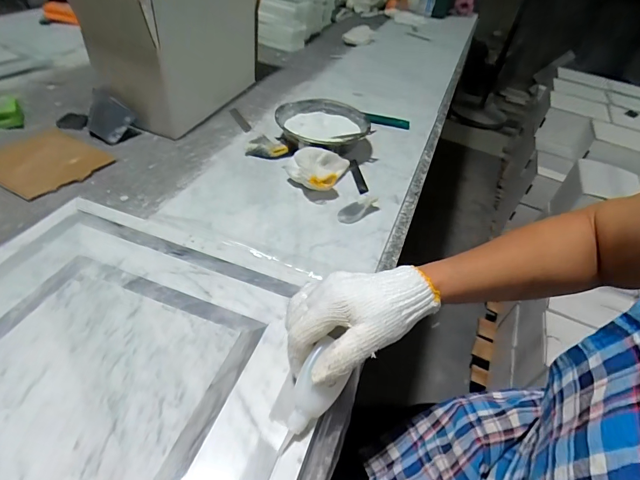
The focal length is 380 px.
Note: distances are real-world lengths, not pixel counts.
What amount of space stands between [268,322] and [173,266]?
136 mm

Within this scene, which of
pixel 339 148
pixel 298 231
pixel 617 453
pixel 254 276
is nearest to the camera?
pixel 617 453

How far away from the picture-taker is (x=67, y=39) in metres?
1.026

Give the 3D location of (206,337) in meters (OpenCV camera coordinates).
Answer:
(-0.113, 0.097, 0.374)

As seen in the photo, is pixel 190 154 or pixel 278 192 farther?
pixel 190 154

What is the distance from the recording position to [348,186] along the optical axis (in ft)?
2.001

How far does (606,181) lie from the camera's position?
1.266 m

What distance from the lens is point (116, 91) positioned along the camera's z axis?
0.669 m

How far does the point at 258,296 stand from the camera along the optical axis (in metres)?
0.417

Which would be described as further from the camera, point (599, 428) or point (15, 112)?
point (15, 112)

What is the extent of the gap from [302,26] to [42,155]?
876 mm

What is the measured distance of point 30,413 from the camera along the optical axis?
307mm

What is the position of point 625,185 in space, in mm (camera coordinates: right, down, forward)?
(1027, -182, 1262)

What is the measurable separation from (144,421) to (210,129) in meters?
0.577

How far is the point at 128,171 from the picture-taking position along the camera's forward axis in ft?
1.992

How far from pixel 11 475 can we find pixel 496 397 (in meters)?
0.439

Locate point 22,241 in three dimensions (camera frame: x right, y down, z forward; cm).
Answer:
(-35.5, 0.2, 44.8)

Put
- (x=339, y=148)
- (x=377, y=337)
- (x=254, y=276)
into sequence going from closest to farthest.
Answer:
(x=377, y=337)
(x=254, y=276)
(x=339, y=148)

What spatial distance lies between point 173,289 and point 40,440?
0.550ft

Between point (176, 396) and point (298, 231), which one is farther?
point (298, 231)

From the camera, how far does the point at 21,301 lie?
1.267 ft

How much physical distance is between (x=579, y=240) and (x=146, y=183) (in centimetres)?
57.2

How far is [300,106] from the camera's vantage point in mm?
751
